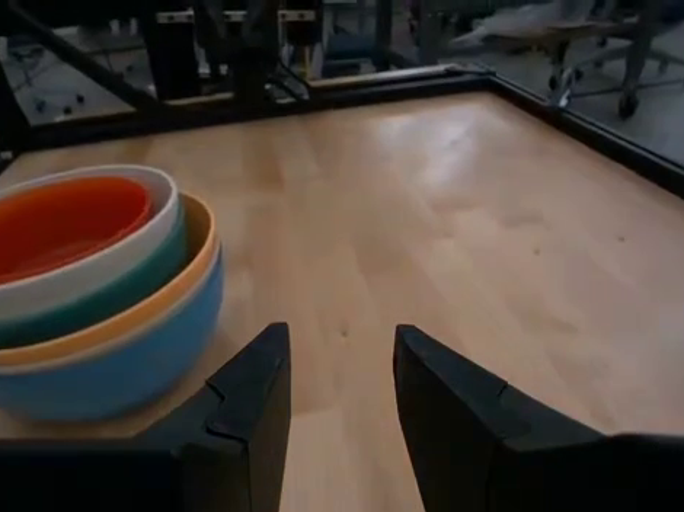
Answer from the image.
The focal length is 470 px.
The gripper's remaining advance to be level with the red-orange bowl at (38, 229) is 20.1 cm.
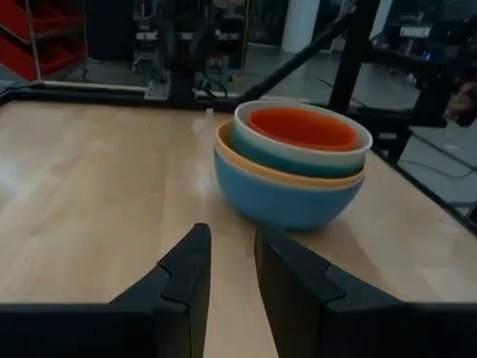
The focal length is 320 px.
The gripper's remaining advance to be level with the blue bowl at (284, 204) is 19.9 cm.
